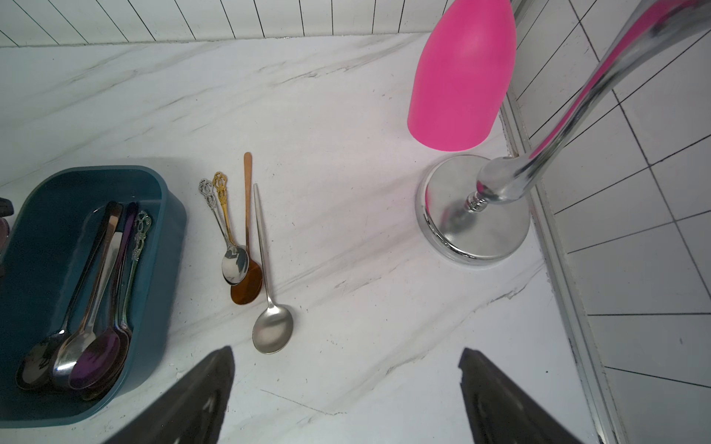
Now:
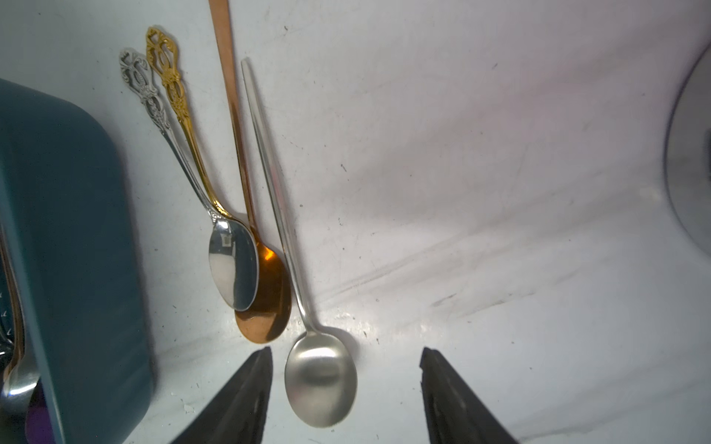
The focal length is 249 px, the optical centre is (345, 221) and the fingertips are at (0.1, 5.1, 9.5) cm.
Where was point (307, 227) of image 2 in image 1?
[274, 251]
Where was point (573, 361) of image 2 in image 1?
[406, 313]
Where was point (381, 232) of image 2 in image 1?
[309, 251]
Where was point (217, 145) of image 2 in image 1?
[236, 215]
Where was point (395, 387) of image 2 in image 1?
[316, 339]
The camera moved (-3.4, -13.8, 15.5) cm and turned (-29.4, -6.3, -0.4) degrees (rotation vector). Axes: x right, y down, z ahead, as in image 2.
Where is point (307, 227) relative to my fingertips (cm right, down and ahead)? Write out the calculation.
Same point in image 1: (274, 251)
Lens distortion: small
Corrected for the turn = (274, 251) rotated by (29.4, 6.3, 0.4) degrees = (300, 118)
Shift in y = 118 - 227 = -109 px
Pixels from centre = 118 - 221 = -103 px
Depth = (focal length · move down - pixels from centre · move ahead) / shift = (249 · (-13.8) - (-103) · 15.5) / (-109) = (-3436.2 - (-1596.5)) / (-109) = -1839.7 / (-109) = 16.9 cm
Right of the camera = (x - centre x) · depth / focal length = (307 - 345) · 16.9 / 249 = -2.6 cm
Down from the camera = (y - centre y) · depth / focal length = (227 - 221) · 16.9 / 249 = 0.4 cm
Offset = (right, down, depth) - fingertips = (-2.6, 0.4, 16.9) - (0.1, 5.1, 9.5) = (-2.7, -4.7, 7.4) cm
Between the fingers? no
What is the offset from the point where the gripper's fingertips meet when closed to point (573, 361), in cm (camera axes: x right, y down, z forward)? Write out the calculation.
Same point in image 1: (406, 313)
Lens distortion: small
Corrected for the turn = (406, 313) rotated by (29.4, 6.3, 0.4) degrees = (432, 182)
Shift in y = 182 - 361 = -179 px
Pixels from centre = 182 - 221 = -39 px
Depth = (focal length · move down - pixels from centre · move ahead) / shift = (249 · (-13.8) - (-39) · 15.5) / (-179) = (-3436.2 - (-604.5)) / (-179) = -2831.7 / (-179) = 15.8 cm
Right of the camera ≈ 14.5 cm
Down from the camera ≈ 8.3 cm
Offset = (right, down, depth) - fingertips = (14.5, 8.3, 15.8) - (0.1, 5.1, 9.5) = (14.4, 3.2, 6.3) cm
Between the fingers? no
